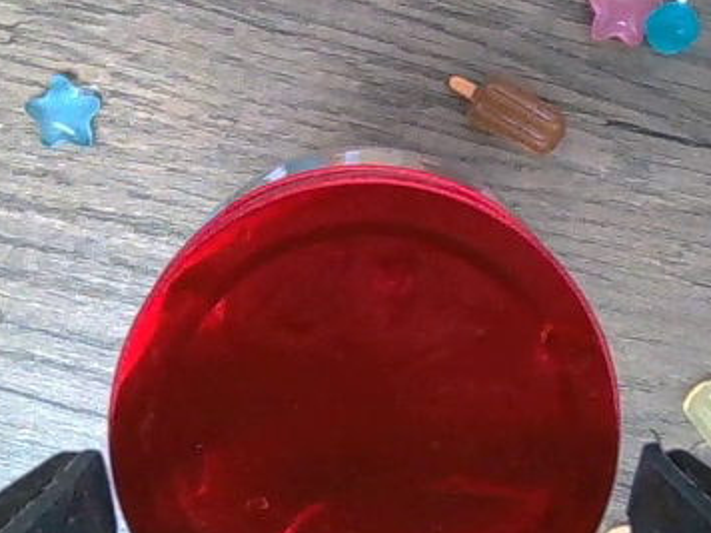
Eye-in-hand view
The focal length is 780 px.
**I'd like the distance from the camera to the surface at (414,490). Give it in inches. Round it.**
About 4 inches

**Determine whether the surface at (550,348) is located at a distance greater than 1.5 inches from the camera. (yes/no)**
Yes

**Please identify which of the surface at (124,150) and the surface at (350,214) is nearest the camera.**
The surface at (350,214)

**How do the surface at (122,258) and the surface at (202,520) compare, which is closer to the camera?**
The surface at (202,520)

